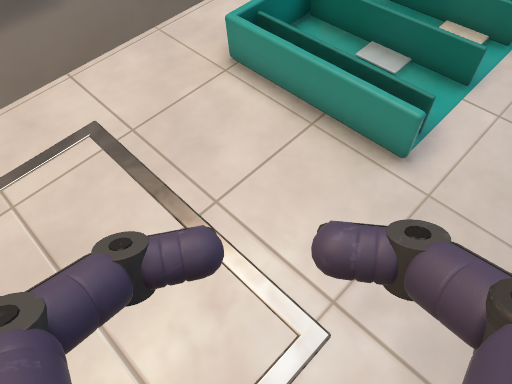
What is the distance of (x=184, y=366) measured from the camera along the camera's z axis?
0.358 m

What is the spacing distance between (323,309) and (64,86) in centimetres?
52.3

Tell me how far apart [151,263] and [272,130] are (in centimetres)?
43.8

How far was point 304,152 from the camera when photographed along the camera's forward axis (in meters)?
0.504

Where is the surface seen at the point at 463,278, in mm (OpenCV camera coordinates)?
(49, 20, 90)

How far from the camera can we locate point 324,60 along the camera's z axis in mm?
495

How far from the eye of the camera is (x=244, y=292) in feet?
1.301

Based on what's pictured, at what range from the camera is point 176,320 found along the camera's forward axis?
1.258 ft

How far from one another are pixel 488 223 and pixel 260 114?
31.7cm

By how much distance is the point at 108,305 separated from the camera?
0.324 ft

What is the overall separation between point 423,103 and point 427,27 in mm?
151

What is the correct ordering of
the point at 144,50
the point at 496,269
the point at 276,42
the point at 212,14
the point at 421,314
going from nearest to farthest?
the point at 496,269
the point at 421,314
the point at 276,42
the point at 144,50
the point at 212,14

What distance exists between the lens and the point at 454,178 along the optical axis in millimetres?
466

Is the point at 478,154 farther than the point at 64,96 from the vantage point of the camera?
No

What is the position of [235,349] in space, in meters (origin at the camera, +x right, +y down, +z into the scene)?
(-0.020, 0.150, 0.364)

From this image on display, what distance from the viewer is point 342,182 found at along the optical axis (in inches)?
18.58

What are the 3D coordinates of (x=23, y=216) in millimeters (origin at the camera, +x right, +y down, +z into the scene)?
(-284, 30, 468)

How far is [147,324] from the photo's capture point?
0.383 meters

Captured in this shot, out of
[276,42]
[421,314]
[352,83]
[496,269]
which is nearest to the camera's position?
[496,269]

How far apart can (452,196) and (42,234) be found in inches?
19.13

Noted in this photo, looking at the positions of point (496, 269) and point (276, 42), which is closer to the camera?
point (496, 269)

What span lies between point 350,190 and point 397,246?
14.51 inches
